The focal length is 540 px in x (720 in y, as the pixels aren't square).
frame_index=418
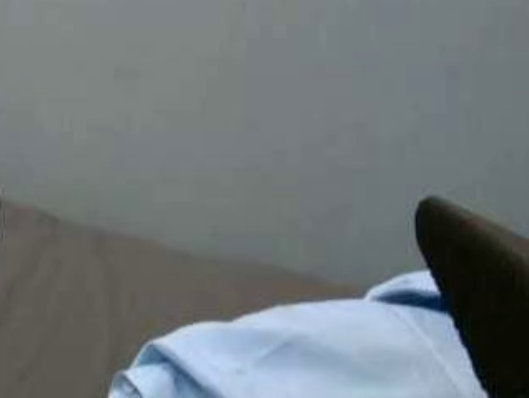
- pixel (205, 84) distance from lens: 31.1 inches
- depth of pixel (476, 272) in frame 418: 4.7 inches
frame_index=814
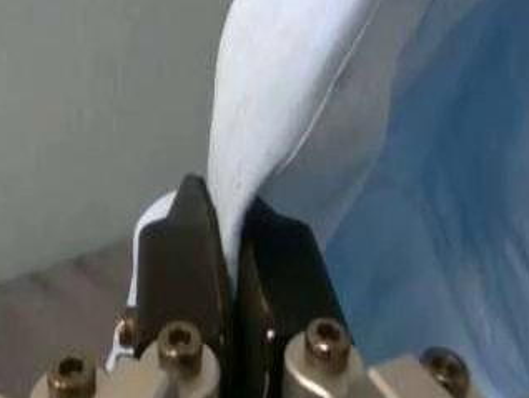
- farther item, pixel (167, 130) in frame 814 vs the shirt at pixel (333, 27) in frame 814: pixel (167, 130) in frame 814
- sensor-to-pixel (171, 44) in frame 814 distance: 18.0 inches
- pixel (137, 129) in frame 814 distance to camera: 19.1 inches
